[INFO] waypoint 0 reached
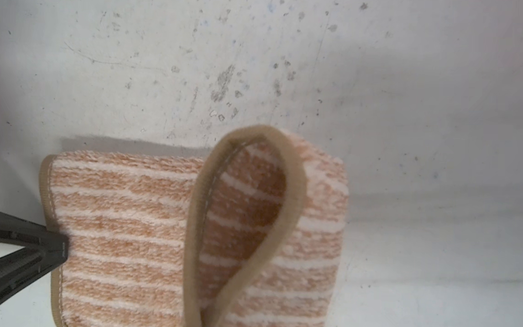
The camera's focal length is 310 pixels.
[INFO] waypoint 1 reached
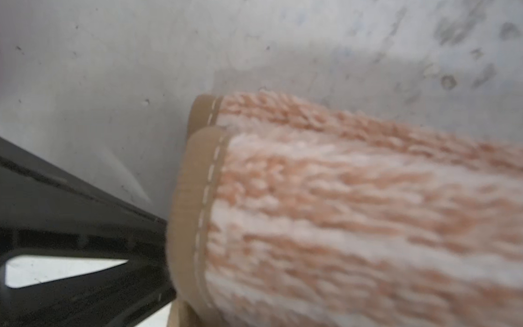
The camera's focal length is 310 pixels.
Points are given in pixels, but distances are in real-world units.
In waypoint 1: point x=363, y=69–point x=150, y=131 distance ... 6.8 cm
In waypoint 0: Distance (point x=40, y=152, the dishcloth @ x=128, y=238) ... 8.0 cm
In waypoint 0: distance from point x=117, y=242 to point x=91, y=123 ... 6.9 cm
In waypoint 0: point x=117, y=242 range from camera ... 16.6 cm
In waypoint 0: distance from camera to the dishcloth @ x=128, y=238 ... 16.5 cm
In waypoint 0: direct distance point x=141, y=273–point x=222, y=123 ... 9.4 cm
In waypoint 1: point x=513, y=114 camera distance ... 9.3 cm
